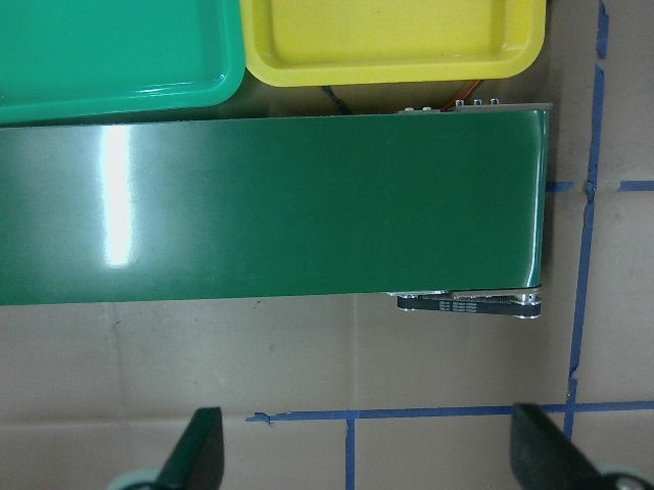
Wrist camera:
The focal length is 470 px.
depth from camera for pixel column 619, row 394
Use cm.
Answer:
51.1 cm
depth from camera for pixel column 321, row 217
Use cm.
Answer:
39.3 cm
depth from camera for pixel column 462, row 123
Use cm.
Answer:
37.9 cm
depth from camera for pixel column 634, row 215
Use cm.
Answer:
47.0 cm
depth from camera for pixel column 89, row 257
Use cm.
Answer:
39.6 cm
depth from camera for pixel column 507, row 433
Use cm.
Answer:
51.8 cm
